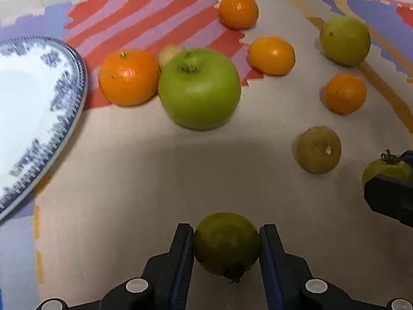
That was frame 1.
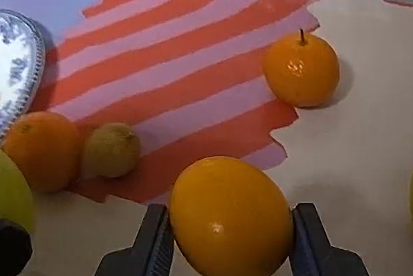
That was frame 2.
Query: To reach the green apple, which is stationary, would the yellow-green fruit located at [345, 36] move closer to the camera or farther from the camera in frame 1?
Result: closer
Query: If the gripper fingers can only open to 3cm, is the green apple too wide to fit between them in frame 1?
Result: Yes
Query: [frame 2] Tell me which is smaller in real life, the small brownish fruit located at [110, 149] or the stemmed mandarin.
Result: small brownish fruit
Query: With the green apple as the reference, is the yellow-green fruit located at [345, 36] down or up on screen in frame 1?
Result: up
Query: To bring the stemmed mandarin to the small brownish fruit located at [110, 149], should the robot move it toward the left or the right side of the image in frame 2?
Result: left
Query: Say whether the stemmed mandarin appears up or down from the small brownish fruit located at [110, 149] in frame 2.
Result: up
